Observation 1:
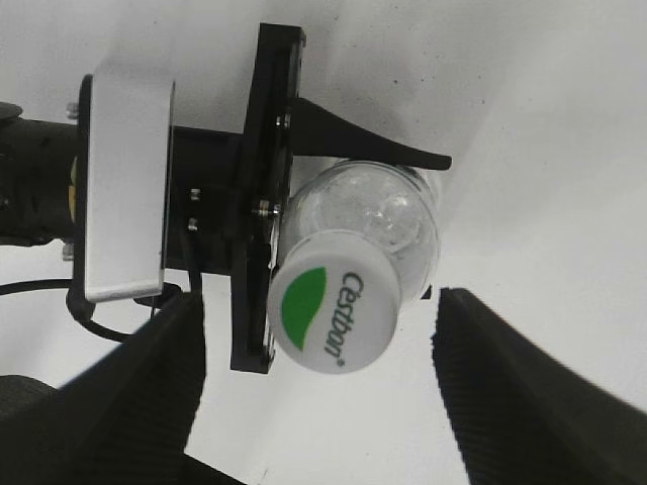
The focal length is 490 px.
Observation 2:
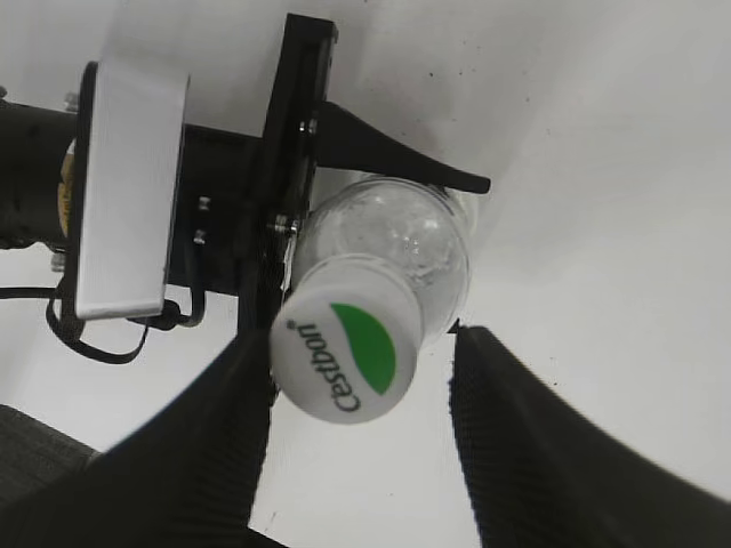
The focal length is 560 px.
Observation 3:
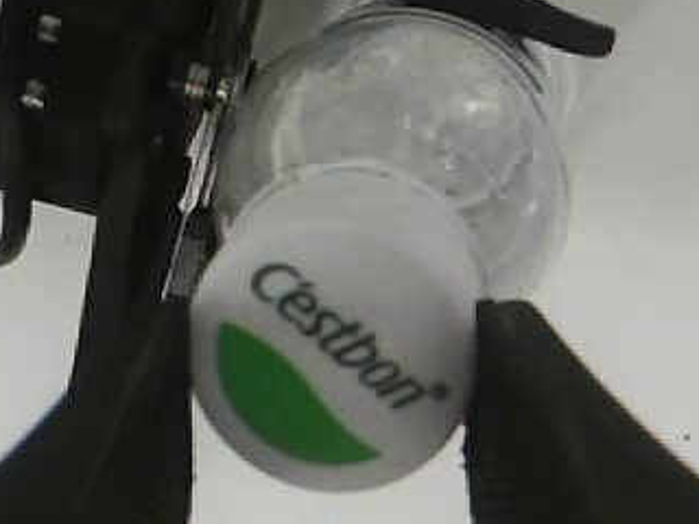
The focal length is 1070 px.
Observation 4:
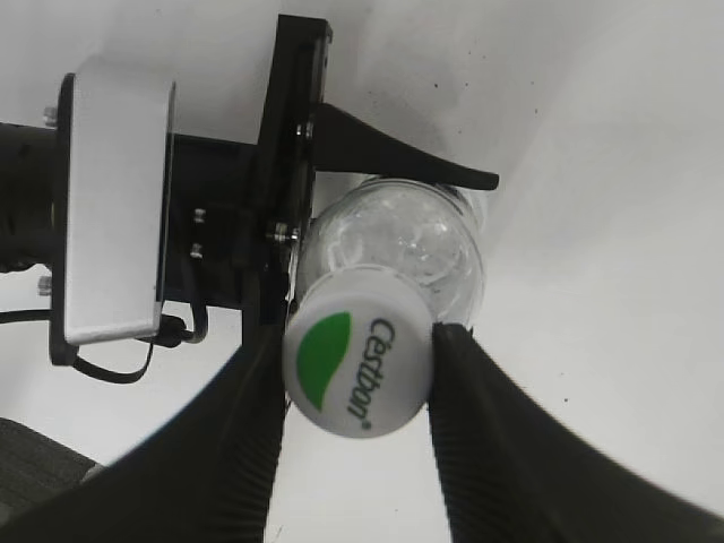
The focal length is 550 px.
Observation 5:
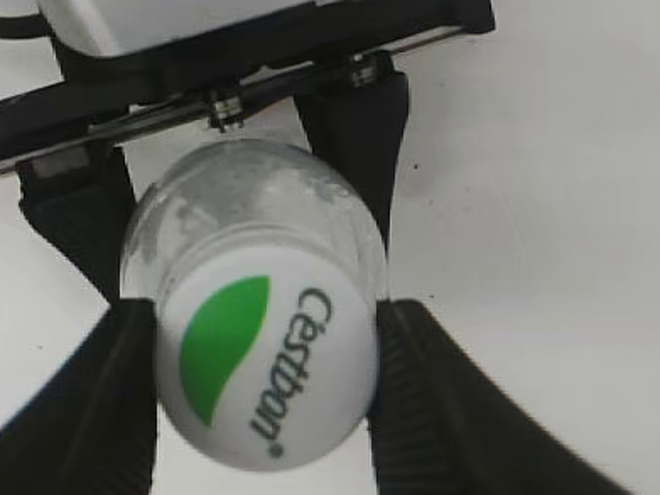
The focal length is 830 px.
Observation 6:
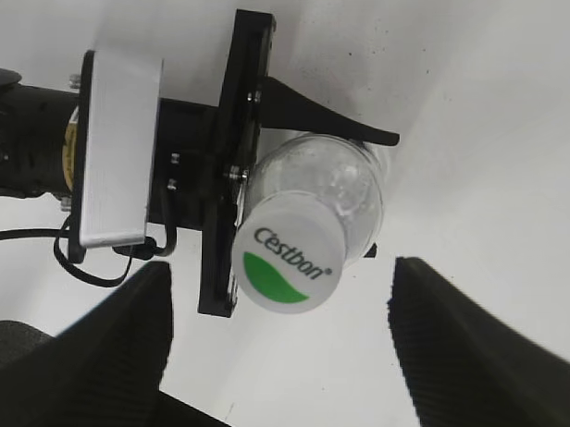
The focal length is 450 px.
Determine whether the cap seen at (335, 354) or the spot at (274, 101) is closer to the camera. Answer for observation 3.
the cap seen at (335, 354)

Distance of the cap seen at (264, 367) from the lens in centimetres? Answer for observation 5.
11 centimetres

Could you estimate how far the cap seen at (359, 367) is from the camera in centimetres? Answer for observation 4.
11 centimetres

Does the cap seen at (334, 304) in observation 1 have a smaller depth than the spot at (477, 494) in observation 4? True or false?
false

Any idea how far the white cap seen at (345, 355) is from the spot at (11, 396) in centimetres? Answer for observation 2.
33 centimetres

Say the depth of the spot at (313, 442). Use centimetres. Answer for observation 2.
33 centimetres

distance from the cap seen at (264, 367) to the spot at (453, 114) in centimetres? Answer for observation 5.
19 centimetres

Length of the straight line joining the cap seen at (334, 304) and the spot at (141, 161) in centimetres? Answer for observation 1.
7 centimetres

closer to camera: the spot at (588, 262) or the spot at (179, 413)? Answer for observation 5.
the spot at (179, 413)

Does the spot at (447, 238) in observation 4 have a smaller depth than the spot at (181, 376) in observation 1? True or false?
false

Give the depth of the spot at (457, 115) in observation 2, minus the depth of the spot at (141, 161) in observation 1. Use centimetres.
13 centimetres

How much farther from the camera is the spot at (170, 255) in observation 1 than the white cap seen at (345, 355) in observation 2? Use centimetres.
10 centimetres

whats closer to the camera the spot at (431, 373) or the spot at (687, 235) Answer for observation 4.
the spot at (431, 373)

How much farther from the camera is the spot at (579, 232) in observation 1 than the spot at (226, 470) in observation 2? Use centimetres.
18 centimetres

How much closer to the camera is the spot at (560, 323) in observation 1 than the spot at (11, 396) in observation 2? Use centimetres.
7 centimetres

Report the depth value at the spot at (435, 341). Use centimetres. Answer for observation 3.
11 centimetres

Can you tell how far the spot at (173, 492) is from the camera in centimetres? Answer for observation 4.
6 centimetres

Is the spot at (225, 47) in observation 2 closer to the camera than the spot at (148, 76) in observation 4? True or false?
false

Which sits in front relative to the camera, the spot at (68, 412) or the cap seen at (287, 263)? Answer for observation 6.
the spot at (68, 412)

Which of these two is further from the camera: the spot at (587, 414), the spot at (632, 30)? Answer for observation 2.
the spot at (587, 414)

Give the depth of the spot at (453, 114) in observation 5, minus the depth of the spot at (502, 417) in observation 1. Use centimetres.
21 centimetres

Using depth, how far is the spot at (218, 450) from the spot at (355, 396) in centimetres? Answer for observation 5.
2 centimetres

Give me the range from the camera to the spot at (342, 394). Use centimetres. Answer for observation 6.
33 centimetres

